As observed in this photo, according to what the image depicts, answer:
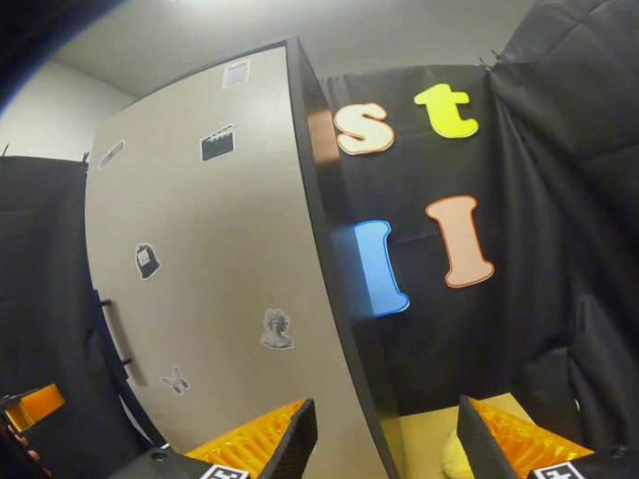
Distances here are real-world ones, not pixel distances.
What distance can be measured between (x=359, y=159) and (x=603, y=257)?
2.511 ft

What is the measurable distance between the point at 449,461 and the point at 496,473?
1.664 feet

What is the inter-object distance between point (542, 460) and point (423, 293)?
769 mm

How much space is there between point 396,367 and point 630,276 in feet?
2.347

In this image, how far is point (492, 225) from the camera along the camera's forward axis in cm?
77.4

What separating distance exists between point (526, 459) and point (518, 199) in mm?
911

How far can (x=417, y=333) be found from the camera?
768 mm

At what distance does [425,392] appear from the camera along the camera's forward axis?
743 millimetres

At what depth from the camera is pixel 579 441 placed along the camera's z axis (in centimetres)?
41.8

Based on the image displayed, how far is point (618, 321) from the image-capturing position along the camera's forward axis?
414mm

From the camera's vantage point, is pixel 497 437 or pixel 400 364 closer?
pixel 497 437

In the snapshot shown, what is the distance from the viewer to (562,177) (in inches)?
22.67

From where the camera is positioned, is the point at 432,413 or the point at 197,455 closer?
the point at 197,455

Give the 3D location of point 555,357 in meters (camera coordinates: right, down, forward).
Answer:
(0.704, 0.390, 0.596)

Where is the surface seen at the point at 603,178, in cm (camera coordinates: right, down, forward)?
(59.8, -19.4, 39.9)

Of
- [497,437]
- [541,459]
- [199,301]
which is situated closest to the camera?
[541,459]

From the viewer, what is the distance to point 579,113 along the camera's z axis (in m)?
0.420

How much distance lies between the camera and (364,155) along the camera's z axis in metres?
0.866

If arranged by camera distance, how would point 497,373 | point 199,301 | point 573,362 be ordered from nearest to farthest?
point 199,301 < point 573,362 < point 497,373

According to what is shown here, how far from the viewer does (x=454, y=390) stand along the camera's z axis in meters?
0.730

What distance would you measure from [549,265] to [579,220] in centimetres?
19.9

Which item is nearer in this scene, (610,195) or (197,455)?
(197,455)

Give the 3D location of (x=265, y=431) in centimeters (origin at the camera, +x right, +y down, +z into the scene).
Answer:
(-3.0, 9.3, 10.2)
